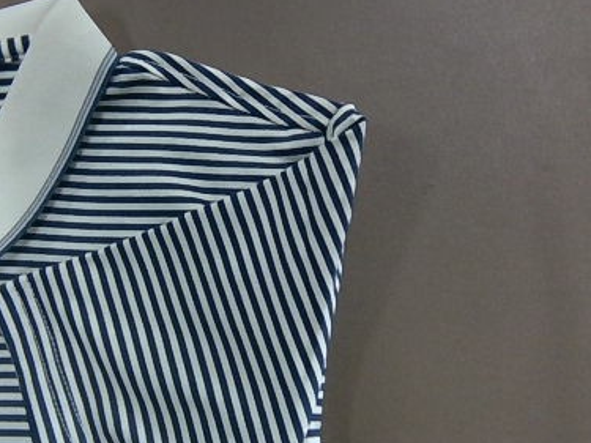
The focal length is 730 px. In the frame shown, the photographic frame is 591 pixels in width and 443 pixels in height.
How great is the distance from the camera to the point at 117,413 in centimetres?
30.8

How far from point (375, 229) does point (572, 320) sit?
0.087 metres

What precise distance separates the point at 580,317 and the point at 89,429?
0.210 m

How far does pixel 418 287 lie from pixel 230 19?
0.150 metres

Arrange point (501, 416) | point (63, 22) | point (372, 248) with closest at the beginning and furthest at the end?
point (501, 416) → point (372, 248) → point (63, 22)

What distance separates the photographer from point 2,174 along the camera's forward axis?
33.2 cm

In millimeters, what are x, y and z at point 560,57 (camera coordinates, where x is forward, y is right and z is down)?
(316, 113, -70)

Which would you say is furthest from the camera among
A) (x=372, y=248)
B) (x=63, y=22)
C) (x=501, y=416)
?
(x=63, y=22)

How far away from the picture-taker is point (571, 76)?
314 mm

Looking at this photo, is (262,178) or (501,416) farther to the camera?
(262,178)

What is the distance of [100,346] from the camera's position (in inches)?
12.36

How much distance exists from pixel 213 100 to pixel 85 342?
12.2 centimetres

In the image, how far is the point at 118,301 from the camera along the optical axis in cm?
31.9

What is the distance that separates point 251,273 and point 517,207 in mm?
115

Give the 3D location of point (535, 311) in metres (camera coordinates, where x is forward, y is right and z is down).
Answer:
(0.298, 0.097, 0.037)

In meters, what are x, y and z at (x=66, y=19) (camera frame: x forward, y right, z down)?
(0.334, -0.104, -0.092)

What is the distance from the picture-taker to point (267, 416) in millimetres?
294

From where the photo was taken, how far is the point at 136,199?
1.075ft

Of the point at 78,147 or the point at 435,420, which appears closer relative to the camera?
the point at 435,420

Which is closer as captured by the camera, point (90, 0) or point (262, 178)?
point (262, 178)

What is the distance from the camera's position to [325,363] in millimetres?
304

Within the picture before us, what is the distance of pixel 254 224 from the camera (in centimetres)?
31.4

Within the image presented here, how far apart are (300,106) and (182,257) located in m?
0.084
